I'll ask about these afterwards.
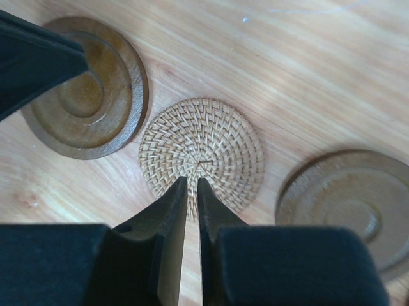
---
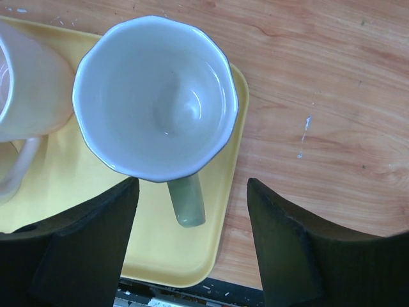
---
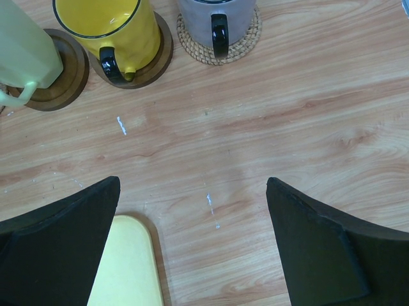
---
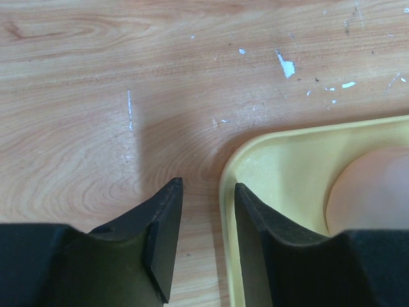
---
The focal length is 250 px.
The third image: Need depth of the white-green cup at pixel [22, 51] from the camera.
Around 244 mm.
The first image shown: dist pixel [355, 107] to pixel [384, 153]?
Straight line: 40 mm.
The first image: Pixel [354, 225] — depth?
I'd estimate 182 mm.
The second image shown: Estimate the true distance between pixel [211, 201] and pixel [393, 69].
Somewhere around 214 mm.
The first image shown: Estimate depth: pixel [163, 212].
91 mm, roughly.
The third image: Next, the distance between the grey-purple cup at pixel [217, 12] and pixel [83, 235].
It's about 218 mm.
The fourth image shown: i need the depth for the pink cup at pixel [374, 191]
I'd say 134 mm.
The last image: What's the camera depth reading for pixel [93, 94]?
That's 134 mm.
